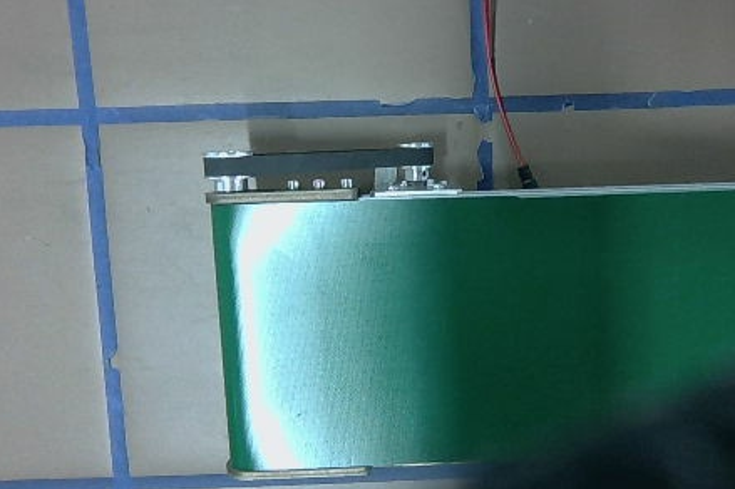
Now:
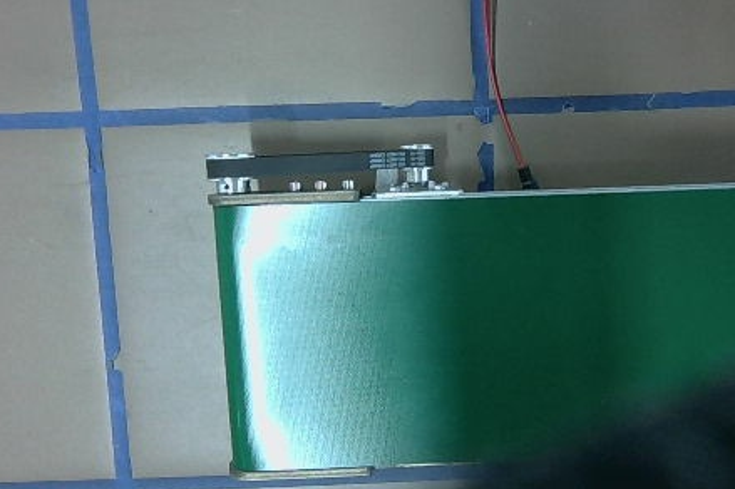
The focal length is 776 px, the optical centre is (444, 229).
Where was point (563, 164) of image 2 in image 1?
[563, 163]
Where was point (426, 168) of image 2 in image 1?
[424, 166]
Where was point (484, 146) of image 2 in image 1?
[483, 144]
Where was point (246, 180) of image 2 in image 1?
[244, 178]
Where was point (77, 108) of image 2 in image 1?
[74, 105]
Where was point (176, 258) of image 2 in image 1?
[174, 257]
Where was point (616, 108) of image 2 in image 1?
[617, 106]
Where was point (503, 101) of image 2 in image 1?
[502, 99]
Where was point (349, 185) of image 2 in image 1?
[347, 183]
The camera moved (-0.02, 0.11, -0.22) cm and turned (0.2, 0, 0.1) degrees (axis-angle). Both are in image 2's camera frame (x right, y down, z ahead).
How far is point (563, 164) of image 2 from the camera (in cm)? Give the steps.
Match in image 1: (563, 163)
Lens distortion: small
With the camera's turn undone = (563, 163) rotated by (-0.2, 0, -0.1) degrees = (563, 166)
Disparity in y = 166 - 164 = 2 px, too small to triangulate
Estimated depth ~ 48.8 cm
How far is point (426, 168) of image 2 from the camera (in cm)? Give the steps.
Match in image 1: (424, 166)
Lens distortion: small
With the camera's turn undone = (424, 166) rotated by (-0.2, 0, -0.1) degrees = (424, 169)
Disparity in x = 424 - 426 = -2 px, too small to triangulate
Estimated depth ~ 44.3 cm
